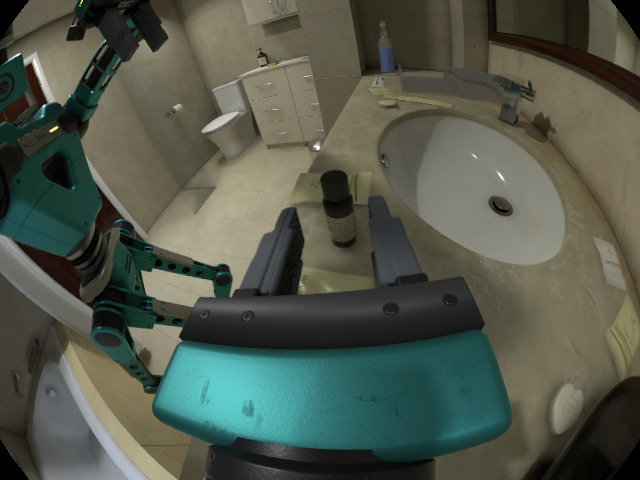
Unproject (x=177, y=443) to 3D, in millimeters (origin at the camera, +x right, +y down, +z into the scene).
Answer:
(-438, 626, 395)

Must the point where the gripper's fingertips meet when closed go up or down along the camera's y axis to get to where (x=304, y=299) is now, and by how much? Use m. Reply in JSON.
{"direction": "down", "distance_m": 0.032}

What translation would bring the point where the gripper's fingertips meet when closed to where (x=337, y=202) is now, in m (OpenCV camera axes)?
(0.006, -0.019, 0.044)

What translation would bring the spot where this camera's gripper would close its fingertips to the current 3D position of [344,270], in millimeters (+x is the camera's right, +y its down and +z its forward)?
(15, 44, 72)

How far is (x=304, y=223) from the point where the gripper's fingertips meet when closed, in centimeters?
12.8

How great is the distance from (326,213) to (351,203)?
0.083 feet

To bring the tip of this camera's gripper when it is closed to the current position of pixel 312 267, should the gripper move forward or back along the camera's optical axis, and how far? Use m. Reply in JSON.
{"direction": "forward", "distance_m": 0.082}

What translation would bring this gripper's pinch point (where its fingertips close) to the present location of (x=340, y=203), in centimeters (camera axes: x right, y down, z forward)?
(0.8, -1.8, 4.4)

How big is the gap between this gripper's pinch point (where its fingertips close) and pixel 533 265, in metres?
0.235

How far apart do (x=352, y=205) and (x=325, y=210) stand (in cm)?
2.5

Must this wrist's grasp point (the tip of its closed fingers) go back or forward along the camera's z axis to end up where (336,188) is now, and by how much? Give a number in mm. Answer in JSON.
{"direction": "forward", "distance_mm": 31}

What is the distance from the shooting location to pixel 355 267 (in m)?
0.224

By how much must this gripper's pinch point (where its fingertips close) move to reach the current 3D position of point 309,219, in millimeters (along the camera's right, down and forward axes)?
(-23, -12, 128)

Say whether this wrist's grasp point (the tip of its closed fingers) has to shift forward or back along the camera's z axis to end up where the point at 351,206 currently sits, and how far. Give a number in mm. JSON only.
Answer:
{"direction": "forward", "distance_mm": 50}

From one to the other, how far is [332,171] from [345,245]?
8.0 cm

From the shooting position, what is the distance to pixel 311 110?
1770mm

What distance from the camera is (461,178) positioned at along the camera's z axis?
0.462 meters

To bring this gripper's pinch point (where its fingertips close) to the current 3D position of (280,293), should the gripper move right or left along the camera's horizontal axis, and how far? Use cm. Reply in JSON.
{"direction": "left", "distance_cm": 2.8}

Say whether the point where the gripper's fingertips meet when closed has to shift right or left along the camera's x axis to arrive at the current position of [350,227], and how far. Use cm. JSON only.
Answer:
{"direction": "right", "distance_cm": 2.0}

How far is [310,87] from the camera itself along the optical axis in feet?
5.231
